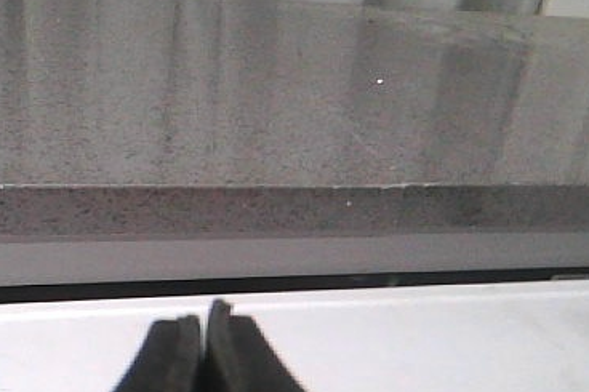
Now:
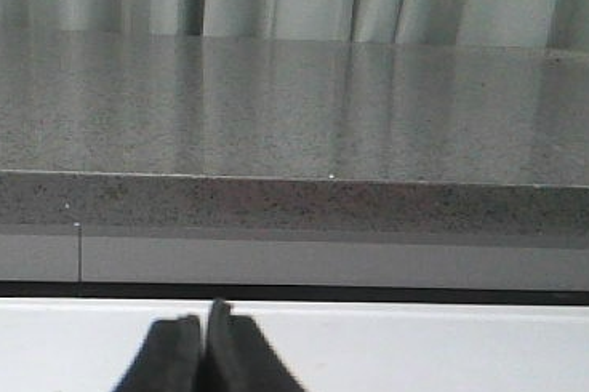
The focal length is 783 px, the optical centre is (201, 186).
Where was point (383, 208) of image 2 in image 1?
[193, 211]
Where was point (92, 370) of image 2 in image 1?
out of view
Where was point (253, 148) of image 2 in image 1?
[66, 143]
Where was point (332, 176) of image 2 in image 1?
[143, 181]
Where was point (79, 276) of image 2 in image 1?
out of view
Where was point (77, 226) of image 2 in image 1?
out of view
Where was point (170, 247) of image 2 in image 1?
out of view
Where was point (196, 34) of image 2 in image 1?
out of view
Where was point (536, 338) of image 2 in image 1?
[331, 328]
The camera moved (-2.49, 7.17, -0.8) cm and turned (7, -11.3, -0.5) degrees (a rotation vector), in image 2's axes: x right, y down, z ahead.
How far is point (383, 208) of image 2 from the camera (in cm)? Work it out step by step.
Match in image 1: (193, 211)
Lens distortion: small
Corrected for the turn = (193, 211) rotated by (-7, 11.3, 0.5) degrees = (350, 310)
Disparity in y = 310 − 208 = 102 px
Pixels from centre = 310 − 186 = 124 px
Depth = (focal length × move down − pixels from centre × move ahead) / disparity = (783 × 7.17 − 124 × (-0.8)) / 102 = (5614.11 − (-99.2)) / 102 = 5713.31 / 102 = 56.0 cm
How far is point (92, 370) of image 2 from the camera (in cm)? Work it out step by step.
Match in image 1: out of view, so can't triangulate
Estimated depth ≈ 49.5 cm
